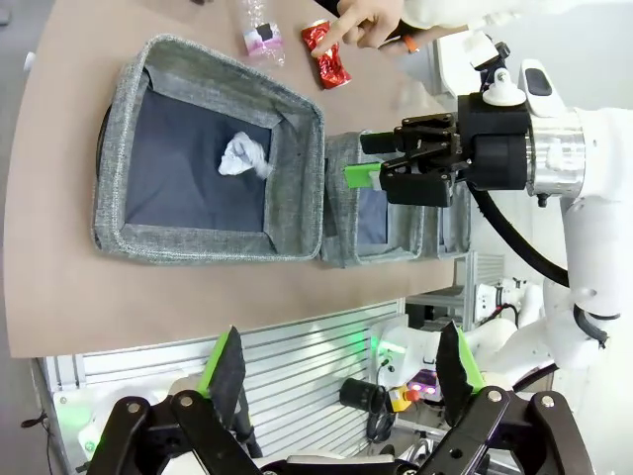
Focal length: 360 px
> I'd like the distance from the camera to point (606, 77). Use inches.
79.7 in
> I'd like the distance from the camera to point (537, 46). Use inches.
78.2 in
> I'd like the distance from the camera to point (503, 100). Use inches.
10.3 in
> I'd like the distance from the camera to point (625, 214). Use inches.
9.6 in
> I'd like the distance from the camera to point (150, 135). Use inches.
14.6 in
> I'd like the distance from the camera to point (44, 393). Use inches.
14.9 in
